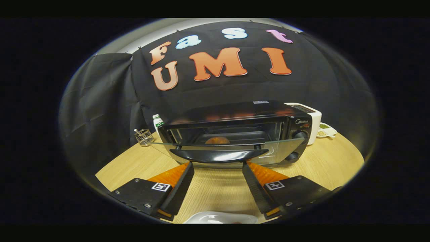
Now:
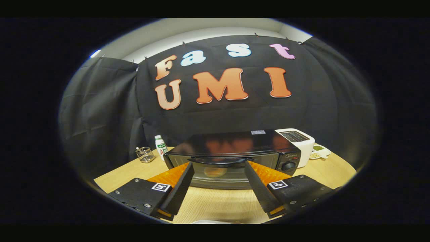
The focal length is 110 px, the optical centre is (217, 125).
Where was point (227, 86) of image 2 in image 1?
[225, 63]
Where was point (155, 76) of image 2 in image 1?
[150, 61]
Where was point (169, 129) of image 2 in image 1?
[168, 109]
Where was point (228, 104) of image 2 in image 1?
[227, 79]
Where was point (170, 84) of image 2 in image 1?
[166, 66]
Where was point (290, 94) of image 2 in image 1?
[290, 72]
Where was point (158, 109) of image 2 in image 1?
[156, 91]
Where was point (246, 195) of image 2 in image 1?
hidden
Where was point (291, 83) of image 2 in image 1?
[291, 63]
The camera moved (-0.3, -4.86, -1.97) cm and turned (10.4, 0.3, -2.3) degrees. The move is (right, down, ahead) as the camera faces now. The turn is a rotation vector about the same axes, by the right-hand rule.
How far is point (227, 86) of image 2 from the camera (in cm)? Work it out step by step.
In image 1: (225, 63)
Lens distortion: too large to triangulate
Estimated depth ≈ 79.8 cm
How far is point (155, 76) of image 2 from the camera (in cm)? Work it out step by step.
In image 1: (150, 61)
Lens distortion: too large to triangulate
Estimated depth ≈ 94.2 cm
